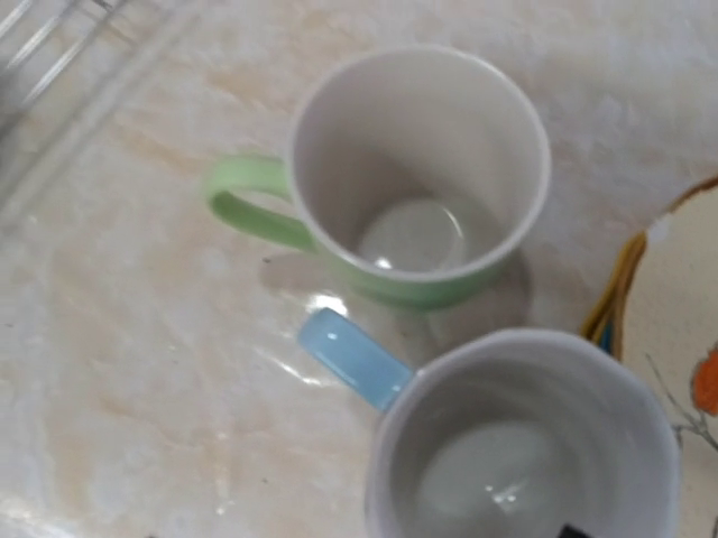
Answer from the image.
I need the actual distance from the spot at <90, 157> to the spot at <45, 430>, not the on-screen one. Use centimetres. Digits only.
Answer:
14.6
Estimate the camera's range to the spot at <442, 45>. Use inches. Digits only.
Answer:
11.7
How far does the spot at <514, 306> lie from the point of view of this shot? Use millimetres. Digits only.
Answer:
258
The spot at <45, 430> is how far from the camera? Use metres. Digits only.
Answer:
0.258
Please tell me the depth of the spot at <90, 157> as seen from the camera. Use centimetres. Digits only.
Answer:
29.4
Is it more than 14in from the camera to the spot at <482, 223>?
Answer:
Nope
